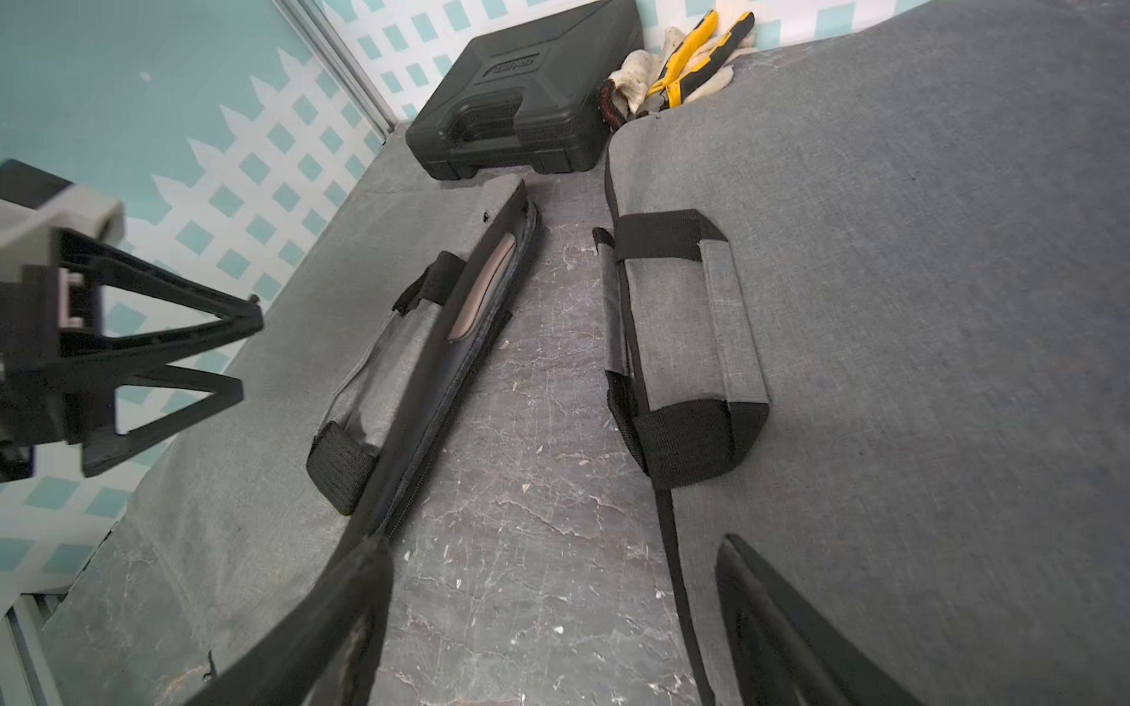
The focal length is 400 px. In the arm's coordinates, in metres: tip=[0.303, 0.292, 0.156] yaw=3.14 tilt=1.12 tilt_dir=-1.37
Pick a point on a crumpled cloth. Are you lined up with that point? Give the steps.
Crumpled cloth: pixel (635, 79)
Spot straight below the gripper: (668, 615)
Gap right in the picture ~ 0.042 m (as if seen from straight overhead; perspective puts the point's pixel left of the landing spot)
Gap up in the picture ~ 0.403 m
Picture right, in the arm's axes = (cos(yaw), sin(yaw)) = (cos(3.14), sin(3.14)) = (-1.000, 0.002)
Picture up, in the arm's axes = (-sin(yaw), cos(yaw)) = (-0.002, -1.000)
Move = gap right * picture right + gap up * picture up = 0.042 * (-1.000, 0.002) + 0.403 * (-0.002, -1.000) = (-0.043, -0.403) m
New position = tip + move = (0.303, 0.292) + (-0.043, -0.403) = (0.260, -0.111) m
Distance to move = sqrt((-0.043)**2 + (-0.403)**2) = 0.405 m
Lined up (within 0.02 m)? 0.405 >= 0.02, so no
